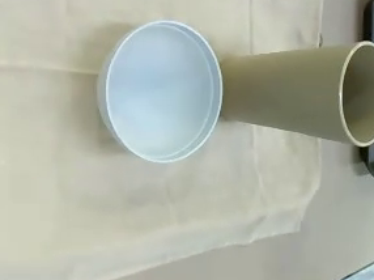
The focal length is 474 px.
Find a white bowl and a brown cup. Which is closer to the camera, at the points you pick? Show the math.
White bowl: at (160, 93), depth ≈ 42.3 cm
Brown cup: at (299, 93), depth ≈ 38.2 cm
Depths: 38.2 < 42.3
Closer: brown cup
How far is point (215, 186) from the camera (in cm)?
50.2
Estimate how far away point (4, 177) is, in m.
0.33
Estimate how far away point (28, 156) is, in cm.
34.5
